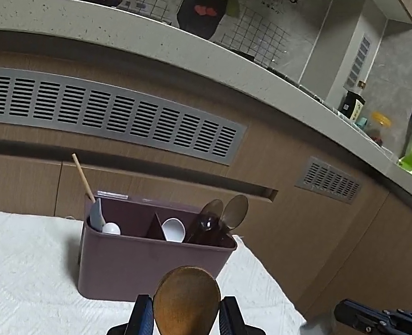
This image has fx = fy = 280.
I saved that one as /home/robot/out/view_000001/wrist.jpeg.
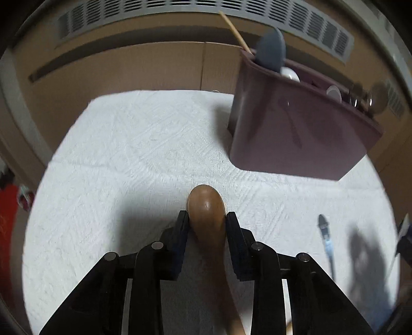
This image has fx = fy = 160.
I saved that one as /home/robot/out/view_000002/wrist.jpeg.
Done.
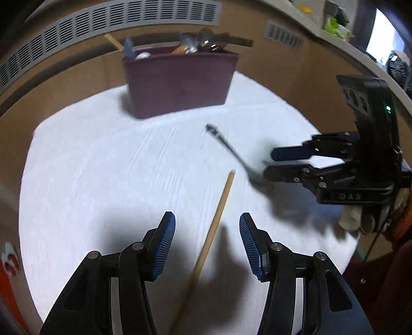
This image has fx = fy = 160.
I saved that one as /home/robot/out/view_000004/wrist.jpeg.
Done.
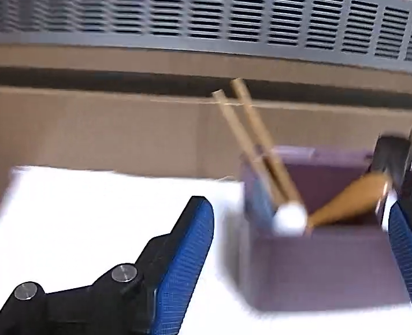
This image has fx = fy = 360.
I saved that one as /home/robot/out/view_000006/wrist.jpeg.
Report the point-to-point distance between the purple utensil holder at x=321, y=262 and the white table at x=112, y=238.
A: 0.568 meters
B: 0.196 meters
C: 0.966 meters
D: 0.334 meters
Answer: B: 0.196 meters
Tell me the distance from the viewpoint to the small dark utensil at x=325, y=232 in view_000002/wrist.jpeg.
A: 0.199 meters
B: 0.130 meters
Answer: B: 0.130 meters
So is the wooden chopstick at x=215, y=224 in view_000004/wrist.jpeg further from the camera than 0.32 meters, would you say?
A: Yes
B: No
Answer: B: No
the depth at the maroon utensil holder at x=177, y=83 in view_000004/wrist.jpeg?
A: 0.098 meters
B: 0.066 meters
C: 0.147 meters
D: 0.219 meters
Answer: D: 0.219 meters
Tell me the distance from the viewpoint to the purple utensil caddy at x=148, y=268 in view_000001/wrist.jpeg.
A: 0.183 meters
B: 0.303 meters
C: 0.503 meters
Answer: B: 0.303 meters
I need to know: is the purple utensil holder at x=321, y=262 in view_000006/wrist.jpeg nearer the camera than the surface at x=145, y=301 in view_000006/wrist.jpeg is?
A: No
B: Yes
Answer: A: No
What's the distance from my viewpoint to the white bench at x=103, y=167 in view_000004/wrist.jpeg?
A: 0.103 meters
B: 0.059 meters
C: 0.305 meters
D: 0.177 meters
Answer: D: 0.177 meters
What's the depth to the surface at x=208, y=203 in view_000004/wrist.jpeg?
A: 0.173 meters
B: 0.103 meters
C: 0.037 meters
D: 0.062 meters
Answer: A: 0.173 meters
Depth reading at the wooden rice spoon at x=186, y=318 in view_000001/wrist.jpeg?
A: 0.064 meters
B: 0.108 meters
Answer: B: 0.108 meters
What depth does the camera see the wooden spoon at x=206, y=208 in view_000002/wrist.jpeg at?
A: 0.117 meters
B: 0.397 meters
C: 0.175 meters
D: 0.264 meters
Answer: A: 0.117 meters
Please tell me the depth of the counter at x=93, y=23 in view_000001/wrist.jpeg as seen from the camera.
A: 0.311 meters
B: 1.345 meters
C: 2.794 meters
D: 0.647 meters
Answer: A: 0.311 meters
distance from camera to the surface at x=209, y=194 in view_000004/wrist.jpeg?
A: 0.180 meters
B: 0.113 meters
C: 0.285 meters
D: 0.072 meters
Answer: A: 0.180 meters
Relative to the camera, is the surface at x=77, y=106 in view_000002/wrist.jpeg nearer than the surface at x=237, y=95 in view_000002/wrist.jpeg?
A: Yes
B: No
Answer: B: No
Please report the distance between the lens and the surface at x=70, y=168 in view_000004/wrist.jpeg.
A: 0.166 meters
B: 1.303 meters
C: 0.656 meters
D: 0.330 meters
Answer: A: 0.166 meters
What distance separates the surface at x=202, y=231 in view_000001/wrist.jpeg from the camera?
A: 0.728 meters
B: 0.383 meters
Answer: B: 0.383 meters
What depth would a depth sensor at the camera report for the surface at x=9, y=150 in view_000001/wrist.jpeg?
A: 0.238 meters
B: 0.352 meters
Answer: B: 0.352 meters
